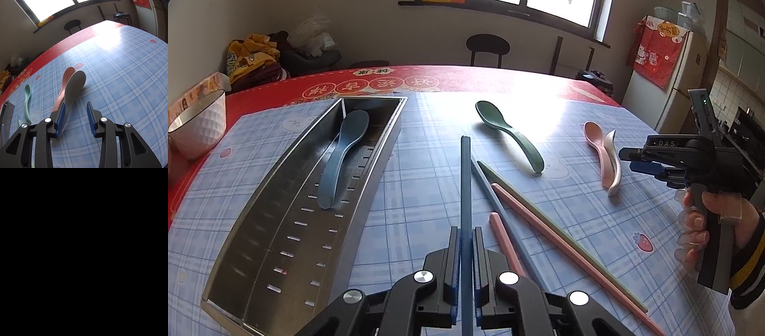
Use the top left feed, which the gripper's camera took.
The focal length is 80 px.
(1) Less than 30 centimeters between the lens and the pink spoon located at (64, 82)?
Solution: yes
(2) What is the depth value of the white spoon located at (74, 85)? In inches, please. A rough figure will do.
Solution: approximately 6 inches
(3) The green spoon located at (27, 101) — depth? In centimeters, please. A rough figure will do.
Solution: approximately 19 centimeters
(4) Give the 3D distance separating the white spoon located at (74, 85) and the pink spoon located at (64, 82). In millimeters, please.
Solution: approximately 41 millimeters
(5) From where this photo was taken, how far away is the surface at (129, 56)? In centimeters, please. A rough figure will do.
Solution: approximately 16 centimeters
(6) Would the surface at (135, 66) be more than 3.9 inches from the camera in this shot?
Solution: yes
